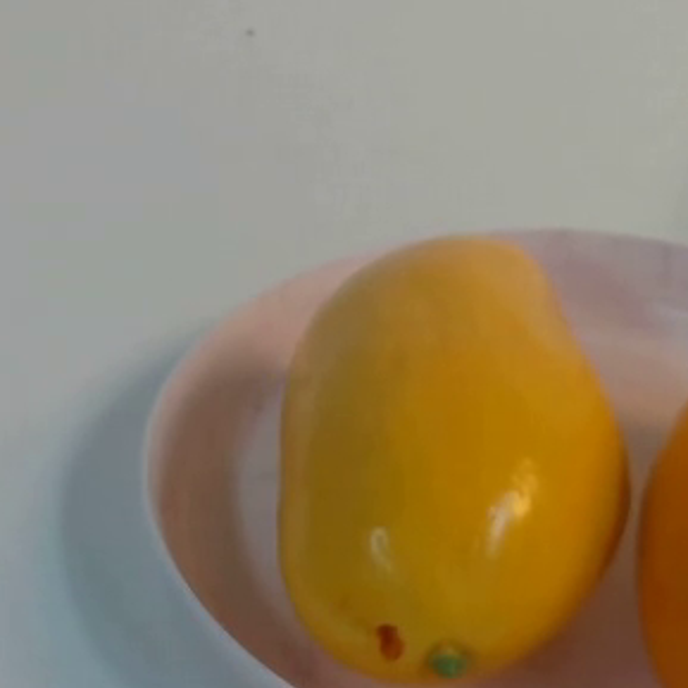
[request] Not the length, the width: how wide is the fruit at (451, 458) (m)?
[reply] 0.06
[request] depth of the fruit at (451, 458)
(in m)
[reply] 0.24
